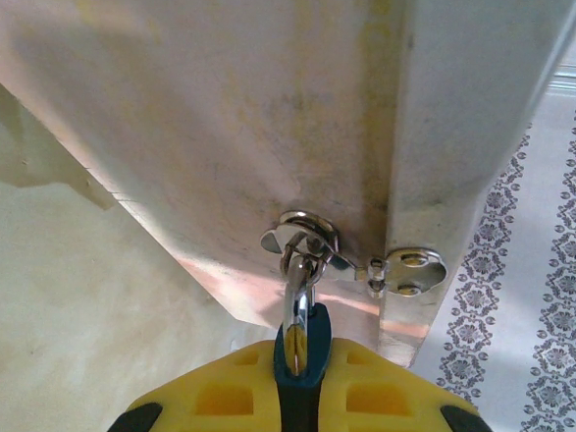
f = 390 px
> Using top-left origin pixel coordinates, which of the metal hasp seen at (305, 237) or the tiny padlock seen at (305, 329) has the minimum vertical coordinate?
The metal hasp
> If this photo were rotated 180 degrees, which would then sit nearer the top edge, the metal hasp seen at (305, 237) or the tiny padlock seen at (305, 329)?
The tiny padlock
